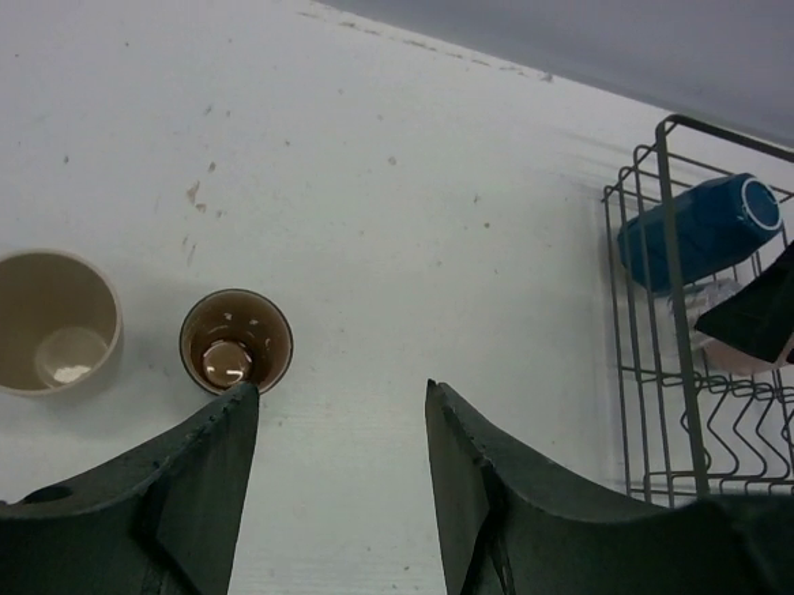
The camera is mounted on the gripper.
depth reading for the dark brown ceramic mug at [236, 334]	38.4 cm.
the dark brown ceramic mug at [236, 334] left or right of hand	Left.
